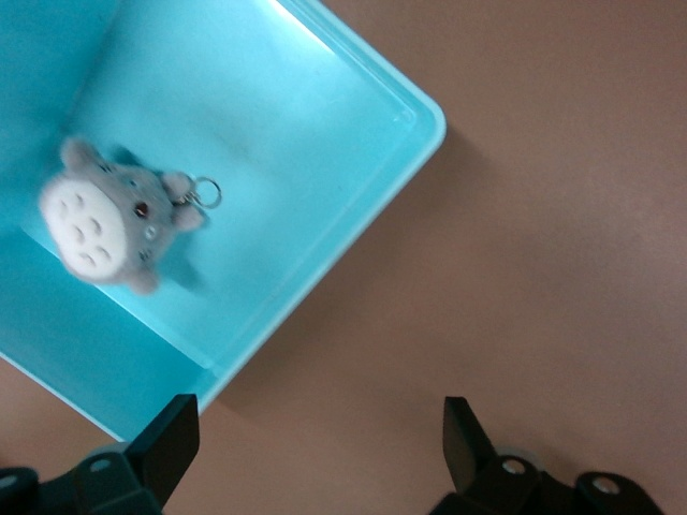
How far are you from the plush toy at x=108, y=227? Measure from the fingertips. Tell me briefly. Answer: About 211 millimeters from the plush toy at x=108, y=227.
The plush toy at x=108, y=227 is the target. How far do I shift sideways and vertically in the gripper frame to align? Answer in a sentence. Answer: Shift 153 millimeters left and 75 millimeters up.
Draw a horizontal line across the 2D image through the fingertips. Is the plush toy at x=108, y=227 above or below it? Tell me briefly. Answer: In the 2D image, the plush toy at x=108, y=227 is above the fingertips.
